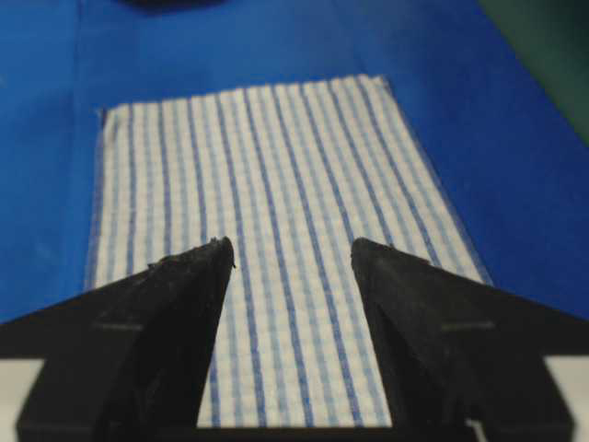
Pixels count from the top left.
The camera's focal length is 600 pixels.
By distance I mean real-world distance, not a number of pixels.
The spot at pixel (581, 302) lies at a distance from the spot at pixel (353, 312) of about 0.153m.
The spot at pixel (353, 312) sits 0.399m from the camera.
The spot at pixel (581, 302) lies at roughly 0.398m from the camera.
